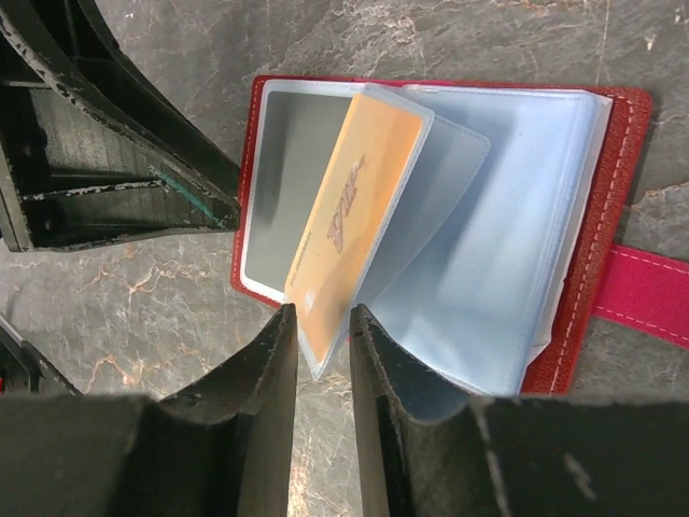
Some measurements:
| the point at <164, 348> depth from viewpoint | 28.7 centimetres |
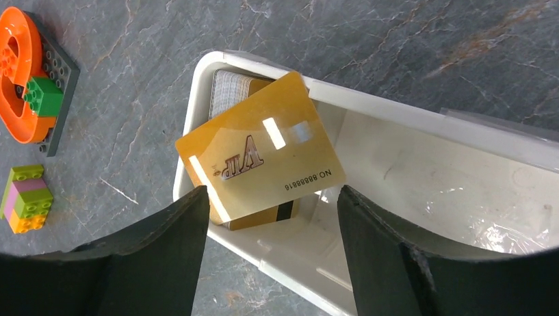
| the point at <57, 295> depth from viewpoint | 5.0 centimetres |
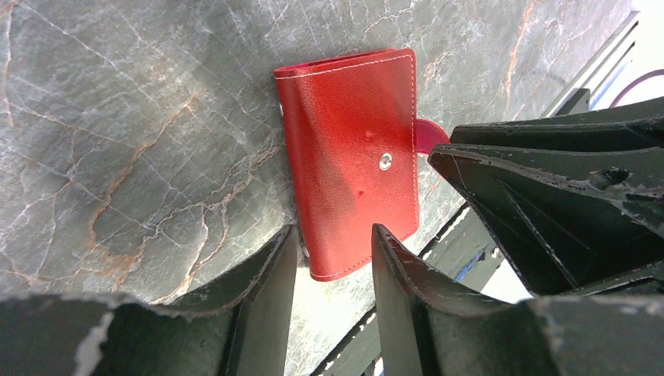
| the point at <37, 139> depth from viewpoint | 9.9 centimetres |
